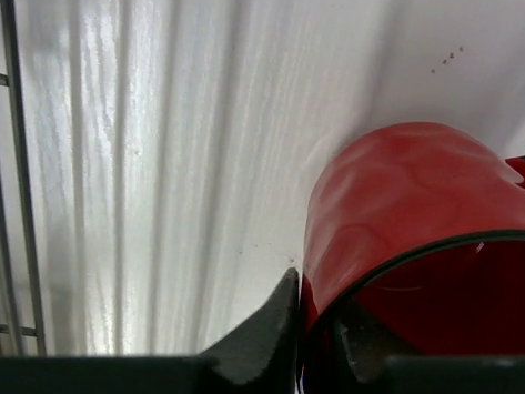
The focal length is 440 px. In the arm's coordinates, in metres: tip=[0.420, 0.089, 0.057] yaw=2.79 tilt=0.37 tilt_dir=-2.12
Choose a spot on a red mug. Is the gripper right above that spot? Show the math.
Red mug: at (434, 233)
Going straight down, the gripper lands at: (312, 277)
Offset right in the picture: about 0.026 m
Offset up in the picture: about 0.038 m
Picture right, in the arm's axes = (cos(yaw), sin(yaw)) = (cos(2.79), sin(2.79)) = (-0.939, 0.344)
Picture up, in the arm's axes = (-sin(yaw), cos(yaw)) = (-0.344, -0.939)
Move = offset right * picture right + offset up * picture up = 0.026 * (-0.939, 0.344) + 0.038 * (-0.344, -0.939) = (-0.037, -0.027) m
Goal = tip + move = (0.420, 0.089) + (-0.037, -0.027) = (0.383, 0.062) m
Distance to move = sqrt((-0.037)^2 + (-0.027)^2) = 0.046 m
Lined up (within 0.02 m)? 0.046 >= 0.02, so no
